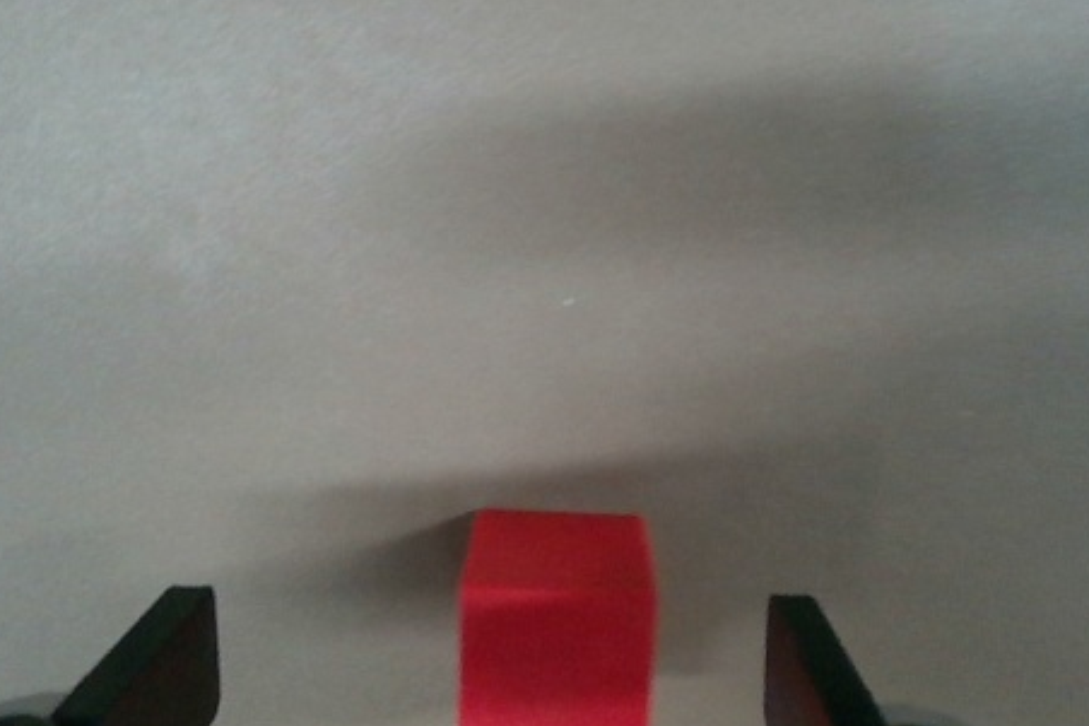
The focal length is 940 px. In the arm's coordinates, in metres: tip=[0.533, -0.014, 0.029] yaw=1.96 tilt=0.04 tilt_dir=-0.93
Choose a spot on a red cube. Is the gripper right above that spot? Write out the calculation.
Red cube: pixel (557, 640)
Spot straight below the gripper: (493, 653)
Error right in the image ≈ 0.011 m
Error up in the image ≈ 0.005 m
Image right, in the arm's axes = (cos(yaw), sin(yaw)) = (cos(1.96), sin(1.96)) = (-0.379, 0.925)
Image up, in the arm's axes = (-sin(yaw), cos(yaw)) = (-0.925, -0.379)
Move = error right × image right + error up × image up = 0.011 × (-0.379, 0.925) + 0.005 × (-0.925, -0.379) = (-0.009, 0.008) m
New position = tip + move = (0.533, -0.014) + (-0.009, 0.008) = (0.524, -0.006) m
Length of the move = √((-0.009)² + 0.008²) = 0.012 m
Lined up (within 0.02 m)? 0.012 < 0.02, so yes
